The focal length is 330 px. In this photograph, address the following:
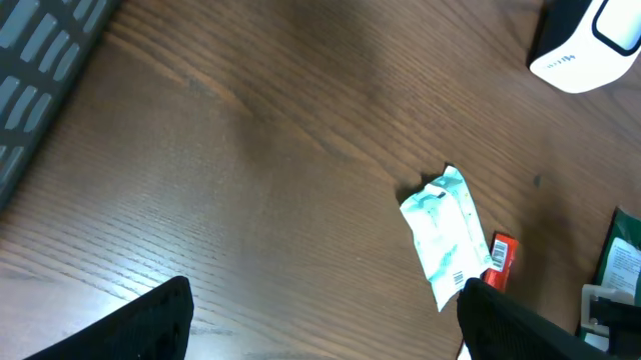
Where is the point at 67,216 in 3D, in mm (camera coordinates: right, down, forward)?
(-197, 28, 249)

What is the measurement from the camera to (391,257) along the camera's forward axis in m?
0.334

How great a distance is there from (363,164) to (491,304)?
25.0 centimetres

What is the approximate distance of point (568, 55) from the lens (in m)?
0.347

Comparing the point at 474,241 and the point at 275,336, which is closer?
the point at 275,336

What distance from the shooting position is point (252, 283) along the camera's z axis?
0.959 feet

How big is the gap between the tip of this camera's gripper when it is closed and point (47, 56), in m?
0.200

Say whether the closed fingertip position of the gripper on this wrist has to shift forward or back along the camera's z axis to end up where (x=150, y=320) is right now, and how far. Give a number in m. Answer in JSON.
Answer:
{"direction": "back", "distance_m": 0.019}

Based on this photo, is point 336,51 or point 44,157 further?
point 336,51

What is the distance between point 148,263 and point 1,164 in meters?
0.119

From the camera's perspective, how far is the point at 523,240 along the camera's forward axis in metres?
0.389

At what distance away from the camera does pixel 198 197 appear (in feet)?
0.912

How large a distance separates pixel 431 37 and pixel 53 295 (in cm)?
41.6

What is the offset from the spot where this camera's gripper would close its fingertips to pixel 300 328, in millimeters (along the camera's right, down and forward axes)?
(-20, 106, 211)

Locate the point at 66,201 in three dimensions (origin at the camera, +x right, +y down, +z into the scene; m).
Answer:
(-0.198, 0.016, 0.249)

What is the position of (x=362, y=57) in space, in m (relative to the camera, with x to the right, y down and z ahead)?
(0.039, -0.123, 0.323)

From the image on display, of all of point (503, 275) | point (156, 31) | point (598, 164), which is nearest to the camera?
point (156, 31)

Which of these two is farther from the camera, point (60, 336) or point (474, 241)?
point (474, 241)

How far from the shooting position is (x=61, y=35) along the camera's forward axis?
0.181m

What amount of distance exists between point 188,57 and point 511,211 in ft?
1.249

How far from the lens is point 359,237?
0.324m

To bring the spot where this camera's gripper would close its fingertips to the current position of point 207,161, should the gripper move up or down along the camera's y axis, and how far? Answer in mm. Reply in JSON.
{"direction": "up", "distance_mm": 50}

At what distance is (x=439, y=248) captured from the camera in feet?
1.072

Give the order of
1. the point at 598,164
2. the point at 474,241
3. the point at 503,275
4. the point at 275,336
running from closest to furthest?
the point at 275,336, the point at 474,241, the point at 503,275, the point at 598,164

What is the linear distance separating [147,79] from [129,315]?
24.7cm

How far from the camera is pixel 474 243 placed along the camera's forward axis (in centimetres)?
33.8

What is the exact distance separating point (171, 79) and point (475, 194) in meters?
0.329
